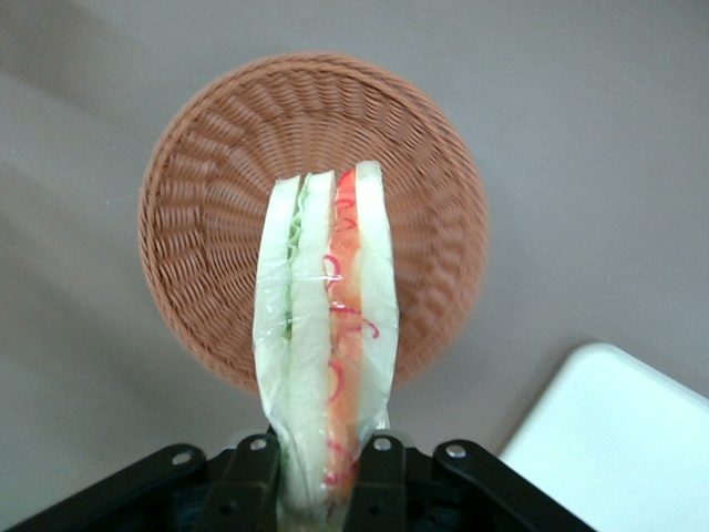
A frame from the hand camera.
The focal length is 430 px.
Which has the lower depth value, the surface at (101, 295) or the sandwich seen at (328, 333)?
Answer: sandwich seen at (328, 333)
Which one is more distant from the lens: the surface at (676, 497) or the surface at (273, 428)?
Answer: surface at (676, 497)
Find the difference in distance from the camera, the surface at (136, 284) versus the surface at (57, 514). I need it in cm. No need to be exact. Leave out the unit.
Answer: 34
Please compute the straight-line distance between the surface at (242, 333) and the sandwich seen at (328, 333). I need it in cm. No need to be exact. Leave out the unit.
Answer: 29
